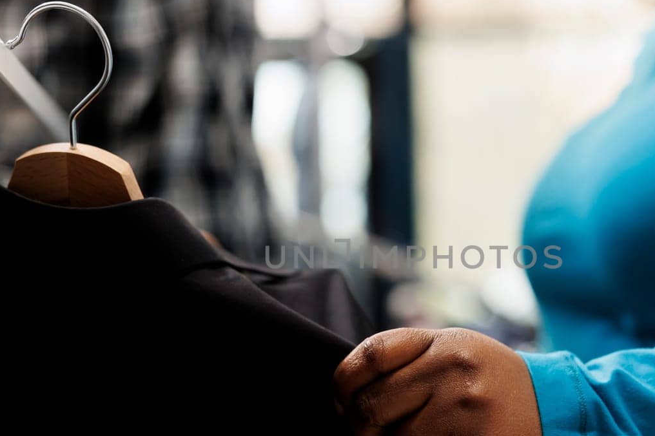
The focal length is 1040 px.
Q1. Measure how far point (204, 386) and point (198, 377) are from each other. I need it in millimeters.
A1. 5 millimeters

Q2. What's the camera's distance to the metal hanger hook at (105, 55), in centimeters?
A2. 48.9 centimeters

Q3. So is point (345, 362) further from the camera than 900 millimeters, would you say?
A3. no

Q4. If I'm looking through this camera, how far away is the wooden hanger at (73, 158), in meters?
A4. 0.474 meters

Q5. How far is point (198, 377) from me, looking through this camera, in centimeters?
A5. 46.5 centimeters

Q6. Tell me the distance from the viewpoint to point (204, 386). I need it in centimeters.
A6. 46.6 centimeters

